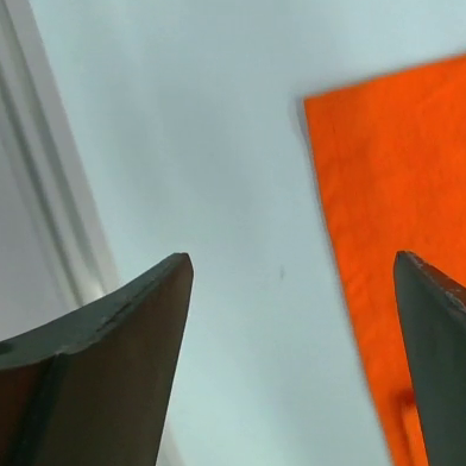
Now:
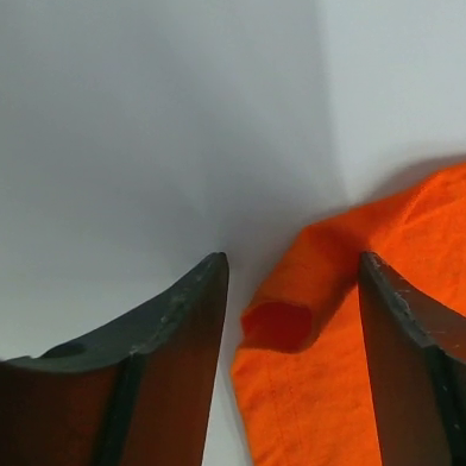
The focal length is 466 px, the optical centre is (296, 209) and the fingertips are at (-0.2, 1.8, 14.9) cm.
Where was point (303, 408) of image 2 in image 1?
[373, 242]
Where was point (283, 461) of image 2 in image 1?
[365, 286]
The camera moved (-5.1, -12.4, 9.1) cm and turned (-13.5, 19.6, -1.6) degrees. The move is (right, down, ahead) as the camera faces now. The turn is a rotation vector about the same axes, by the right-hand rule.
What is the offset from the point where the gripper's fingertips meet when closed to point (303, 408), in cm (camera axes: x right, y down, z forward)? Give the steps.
Same point in image 1: (373, 242)
Lens distortion: small
Corrected for the turn = (373, 242) rotated by (13.5, -19.6, 1.6) degrees = (212, 130)
Disparity in y = 130 - 408 = -278 px
Pixels from centre = 130 - 209 = -79 px
Depth = (focal length * move down - pixels from centre * move ahead) / disparity = (466 * (-12.4) - (-79) * 9.1) / (-278) = (-5778.4 - (-718.9)) / (-278) = -5059.5 / (-278) = 18.2 cm
Right of the camera = (x - centre x) * depth / focal length = (303 - 296) * 18.2 / 466 = 0.3 cm
Down from the camera = (y - centre y) * depth / focal length = (408 - 209) * 18.2 / 466 = 7.8 cm
From the fingertips = (right, down, depth) - fingertips = (0.3, 7.8, 18.2) - (-0.2, 1.8, 14.9) = (0.5, 6.0, 3.3) cm
Between the fingers? no
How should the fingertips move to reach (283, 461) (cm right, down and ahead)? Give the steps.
Same point in image 1: (365, 286)
Lens distortion: small
Corrected for the turn = (365, 286) rotated by (13.5, -19.6, 1.6) degrees = (203, 174)
Disparity in y = 174 - 461 = -287 px
Pixels from centre = 174 - 209 = -35 px
Depth = (focal length * move down - pixels from centre * move ahead) / disparity = (466 * (-12.4) - (-35) * 9.1) / (-287) = (-5778.4 - (-318.5)) / (-287) = -5459.9 / (-287) = 19.0 cm
Right of the camera = (x - centre x) * depth / focal length = (283 - 296) * 19.0 / 466 = -0.5 cm
Down from the camera = (y - centre y) * depth / focal length = (461 - 209) * 19.0 / 466 = 10.3 cm
From the fingertips = (right, down, depth) - fingertips = (-0.5, 10.3, 19.0) - (-0.2, 1.8, 14.9) = (-0.3, 8.5, 4.1) cm
Between the fingers? no
